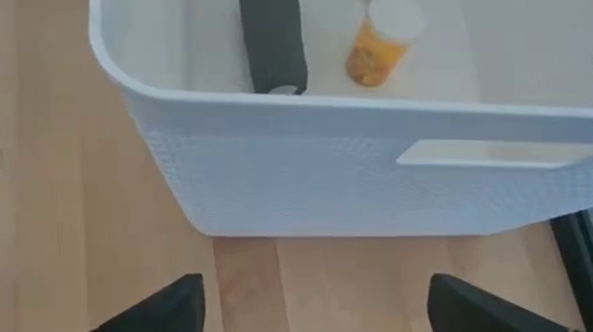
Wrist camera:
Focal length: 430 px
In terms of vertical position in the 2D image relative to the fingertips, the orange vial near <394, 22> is further up.
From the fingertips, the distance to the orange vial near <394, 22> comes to 11.8 in.
